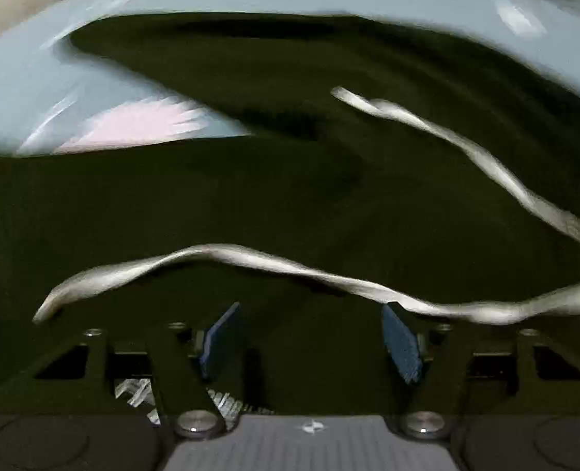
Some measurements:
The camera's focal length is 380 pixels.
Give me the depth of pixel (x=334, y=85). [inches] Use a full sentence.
In this image, the depth of pixel (x=334, y=85) is roughly 12.4in.
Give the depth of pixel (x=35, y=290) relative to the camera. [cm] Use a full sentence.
In this image, the depth of pixel (x=35, y=290) is roughly 21.4cm.
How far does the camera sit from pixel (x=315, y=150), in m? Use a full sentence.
Pixel (x=315, y=150) appears at a camera distance of 0.245m.
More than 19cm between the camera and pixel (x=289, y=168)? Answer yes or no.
Yes.
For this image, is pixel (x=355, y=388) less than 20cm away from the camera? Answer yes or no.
Yes.
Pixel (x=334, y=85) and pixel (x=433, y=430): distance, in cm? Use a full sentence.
As the crow flies, pixel (x=334, y=85) to pixel (x=433, y=430) is 30.7cm.
